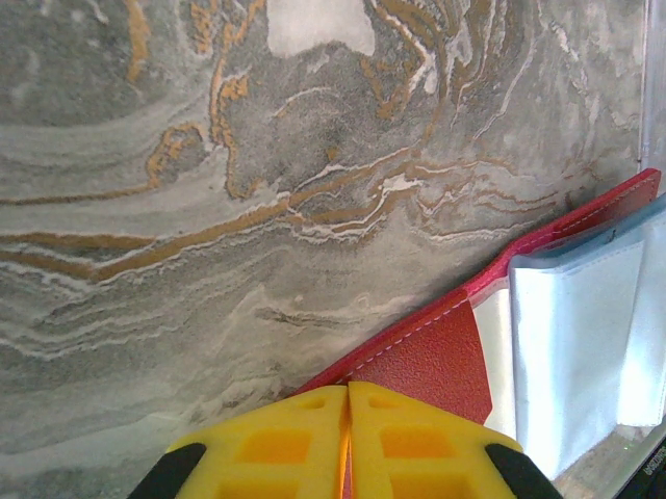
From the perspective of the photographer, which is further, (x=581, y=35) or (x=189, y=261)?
(x=581, y=35)

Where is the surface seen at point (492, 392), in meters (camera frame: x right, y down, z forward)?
(0.046, 0.042, 0.120)

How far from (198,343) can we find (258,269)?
16mm

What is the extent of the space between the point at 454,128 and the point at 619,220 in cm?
6.9

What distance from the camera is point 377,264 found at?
0.091 meters

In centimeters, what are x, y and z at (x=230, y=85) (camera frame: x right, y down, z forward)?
(-1.6, -2.5, 6.2)

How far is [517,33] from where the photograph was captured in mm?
97

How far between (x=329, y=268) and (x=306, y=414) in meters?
0.028

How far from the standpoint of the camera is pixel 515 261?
0.111m

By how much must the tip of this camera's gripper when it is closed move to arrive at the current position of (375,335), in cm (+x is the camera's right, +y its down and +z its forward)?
(0.7, -1.5, 0.4)

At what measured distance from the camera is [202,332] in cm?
7.0

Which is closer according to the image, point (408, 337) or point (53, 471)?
point (53, 471)

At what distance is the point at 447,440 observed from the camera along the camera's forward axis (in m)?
0.064

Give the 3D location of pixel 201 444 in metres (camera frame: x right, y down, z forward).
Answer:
(-0.021, 0.030, 0.063)

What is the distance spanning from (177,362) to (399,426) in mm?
39

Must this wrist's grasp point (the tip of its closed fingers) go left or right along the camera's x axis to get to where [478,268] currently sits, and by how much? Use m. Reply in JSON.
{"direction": "right", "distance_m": 0.038}

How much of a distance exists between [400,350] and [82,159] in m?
0.074

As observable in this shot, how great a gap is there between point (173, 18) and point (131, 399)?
0.058 meters

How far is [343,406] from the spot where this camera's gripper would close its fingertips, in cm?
1.7

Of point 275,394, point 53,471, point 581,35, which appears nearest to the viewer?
point 53,471

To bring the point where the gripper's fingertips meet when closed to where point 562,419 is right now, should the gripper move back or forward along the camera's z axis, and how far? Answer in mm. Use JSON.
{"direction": "forward", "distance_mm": 31}

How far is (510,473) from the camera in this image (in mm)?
55

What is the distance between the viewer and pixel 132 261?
0.198 ft

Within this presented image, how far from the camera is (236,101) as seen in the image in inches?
2.47

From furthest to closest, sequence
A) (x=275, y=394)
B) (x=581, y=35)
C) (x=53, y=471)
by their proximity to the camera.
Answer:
(x=581, y=35)
(x=275, y=394)
(x=53, y=471)

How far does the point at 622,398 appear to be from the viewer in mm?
150

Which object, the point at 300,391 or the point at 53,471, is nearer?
the point at 53,471
